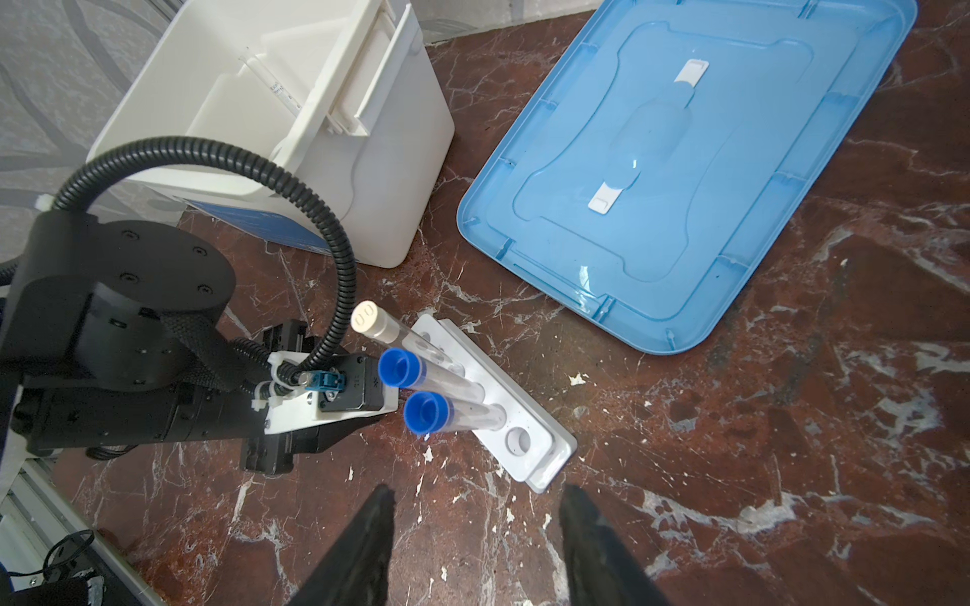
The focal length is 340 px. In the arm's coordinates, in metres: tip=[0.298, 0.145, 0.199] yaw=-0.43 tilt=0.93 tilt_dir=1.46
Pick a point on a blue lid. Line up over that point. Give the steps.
Blue lid: pixel (638, 190)
Spot straight below the gripper: (566, 473)
Offset right in the image ≈ 0.088 m
Offset up in the image ≈ 0.212 m
Image right, in the arm's axes = (cos(yaw), sin(yaw)) = (cos(-0.43), sin(-0.43)) = (0.909, -0.417)
Image up, in the arm's axes = (-sin(yaw), cos(yaw)) = (0.417, 0.909)
Move = offset right × image right + offset up × image up = 0.088 × (0.909, -0.417) + 0.212 × (0.417, 0.909) = (0.168, 0.156) m
Goal = tip + move = (0.298, 0.145) + (0.168, 0.156) = (0.466, 0.301) m
Distance to move = √(0.168² + 0.156²) = 0.229 m
Lined up already (within 0.02 m)? 0.229 ≥ 0.02, so no
